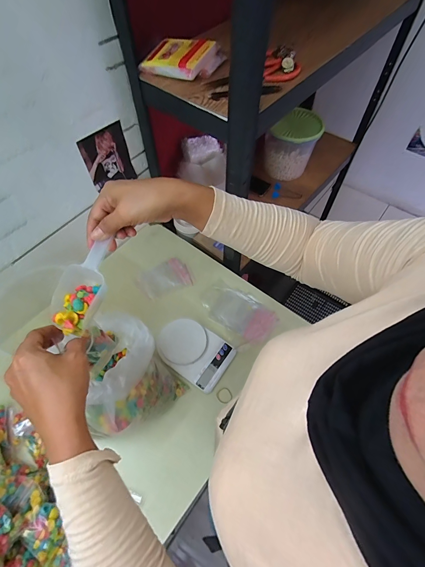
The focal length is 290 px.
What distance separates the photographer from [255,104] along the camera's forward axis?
481 millimetres

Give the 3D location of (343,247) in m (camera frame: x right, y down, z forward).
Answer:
(0.154, -0.043, 0.344)

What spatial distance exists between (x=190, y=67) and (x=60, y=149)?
0.303 meters

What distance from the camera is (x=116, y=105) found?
2.081 feet

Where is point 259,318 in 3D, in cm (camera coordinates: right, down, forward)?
(12.2, 9.1, 76.0)

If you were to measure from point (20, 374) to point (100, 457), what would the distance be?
116 mm

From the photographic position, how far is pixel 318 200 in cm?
136.8

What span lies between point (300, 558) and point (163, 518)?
0.507 meters

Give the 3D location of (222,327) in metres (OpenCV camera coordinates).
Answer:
(0.027, 0.114, 0.758)

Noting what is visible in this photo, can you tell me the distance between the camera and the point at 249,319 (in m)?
0.758

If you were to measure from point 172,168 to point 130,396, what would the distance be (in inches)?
29.79

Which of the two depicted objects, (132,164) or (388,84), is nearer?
(132,164)

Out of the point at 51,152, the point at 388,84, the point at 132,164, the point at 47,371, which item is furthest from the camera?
the point at 388,84

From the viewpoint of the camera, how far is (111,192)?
33.3 cm

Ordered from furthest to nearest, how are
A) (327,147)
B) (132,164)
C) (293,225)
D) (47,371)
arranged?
(327,147)
(132,164)
(293,225)
(47,371)

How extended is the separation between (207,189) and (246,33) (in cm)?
21.6

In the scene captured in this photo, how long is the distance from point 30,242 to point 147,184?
0.492 meters

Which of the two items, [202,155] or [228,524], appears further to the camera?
[202,155]

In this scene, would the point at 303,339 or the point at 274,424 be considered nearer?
the point at 274,424

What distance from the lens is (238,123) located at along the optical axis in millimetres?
517

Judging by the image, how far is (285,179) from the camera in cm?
115.8

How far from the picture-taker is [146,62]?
56.0cm

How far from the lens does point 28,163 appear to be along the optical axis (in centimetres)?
56.1
